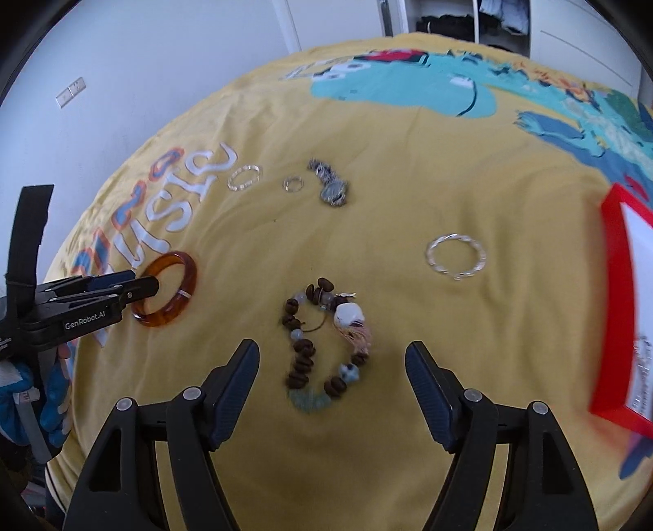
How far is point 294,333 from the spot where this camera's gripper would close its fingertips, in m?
0.028

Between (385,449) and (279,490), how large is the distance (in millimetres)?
63

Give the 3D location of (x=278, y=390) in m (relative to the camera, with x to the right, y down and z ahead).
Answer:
(-0.030, 0.062, 0.130)

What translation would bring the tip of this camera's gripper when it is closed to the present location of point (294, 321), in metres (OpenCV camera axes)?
(-0.024, -0.011, 0.018)

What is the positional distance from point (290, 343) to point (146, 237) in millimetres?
218

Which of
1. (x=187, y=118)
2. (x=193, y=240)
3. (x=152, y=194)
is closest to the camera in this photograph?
(x=193, y=240)

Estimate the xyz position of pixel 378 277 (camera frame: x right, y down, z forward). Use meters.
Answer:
(0.028, -0.001, 0.155)

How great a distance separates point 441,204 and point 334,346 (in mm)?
129

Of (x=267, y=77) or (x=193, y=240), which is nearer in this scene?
(x=193, y=240)

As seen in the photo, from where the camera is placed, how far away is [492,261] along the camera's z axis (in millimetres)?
141

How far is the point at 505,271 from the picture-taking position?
0.444 ft

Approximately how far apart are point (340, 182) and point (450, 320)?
5.59 inches

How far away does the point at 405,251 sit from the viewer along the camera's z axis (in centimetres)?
16.0

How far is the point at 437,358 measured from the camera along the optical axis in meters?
0.124

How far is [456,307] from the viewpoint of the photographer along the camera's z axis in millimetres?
135

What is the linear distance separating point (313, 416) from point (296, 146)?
25.6cm

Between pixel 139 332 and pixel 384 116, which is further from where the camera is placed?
pixel 384 116

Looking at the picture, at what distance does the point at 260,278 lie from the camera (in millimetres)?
172

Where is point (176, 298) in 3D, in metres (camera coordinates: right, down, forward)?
(-0.125, 0.016, 0.173)

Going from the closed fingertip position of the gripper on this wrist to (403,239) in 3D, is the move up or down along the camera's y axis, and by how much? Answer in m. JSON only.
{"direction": "up", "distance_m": 0.063}

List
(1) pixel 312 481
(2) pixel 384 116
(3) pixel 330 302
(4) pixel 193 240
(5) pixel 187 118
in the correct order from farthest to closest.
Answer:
(5) pixel 187 118
(2) pixel 384 116
(4) pixel 193 240
(3) pixel 330 302
(1) pixel 312 481

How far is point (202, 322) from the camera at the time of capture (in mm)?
162

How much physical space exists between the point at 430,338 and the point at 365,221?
0.311ft

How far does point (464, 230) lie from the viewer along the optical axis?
0.157 metres

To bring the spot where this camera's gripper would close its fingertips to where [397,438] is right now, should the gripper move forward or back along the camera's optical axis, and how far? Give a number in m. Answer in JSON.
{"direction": "back", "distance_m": 0.022}

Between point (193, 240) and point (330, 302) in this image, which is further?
point (193, 240)

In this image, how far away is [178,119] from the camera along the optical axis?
523mm
